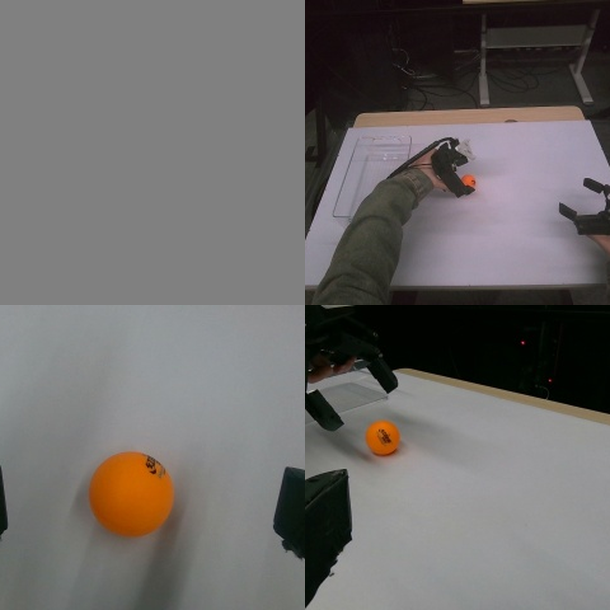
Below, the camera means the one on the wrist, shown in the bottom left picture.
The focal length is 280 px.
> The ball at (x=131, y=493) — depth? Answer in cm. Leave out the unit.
12.2
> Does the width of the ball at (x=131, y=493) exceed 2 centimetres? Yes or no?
yes
